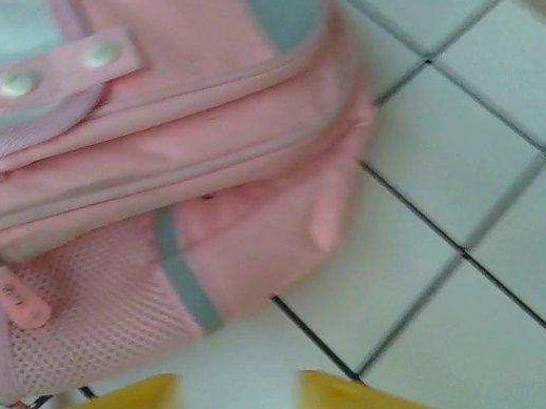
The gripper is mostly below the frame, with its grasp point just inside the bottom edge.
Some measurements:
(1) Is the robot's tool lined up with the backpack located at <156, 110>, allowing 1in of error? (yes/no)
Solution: no
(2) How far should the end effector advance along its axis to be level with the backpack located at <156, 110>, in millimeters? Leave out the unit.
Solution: 97
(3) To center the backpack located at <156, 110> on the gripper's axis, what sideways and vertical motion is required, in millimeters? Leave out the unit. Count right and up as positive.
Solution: -30, 46
